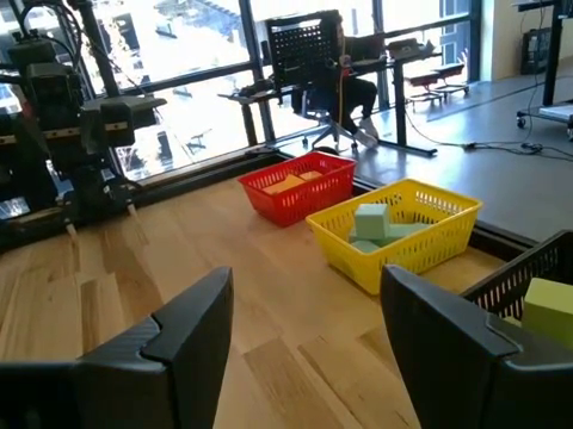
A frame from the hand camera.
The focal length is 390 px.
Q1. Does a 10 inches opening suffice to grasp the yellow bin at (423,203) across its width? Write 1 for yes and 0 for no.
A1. 1

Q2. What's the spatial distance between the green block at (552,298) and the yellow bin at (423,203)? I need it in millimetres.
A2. 225

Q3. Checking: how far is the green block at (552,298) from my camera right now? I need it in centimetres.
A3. 25.1

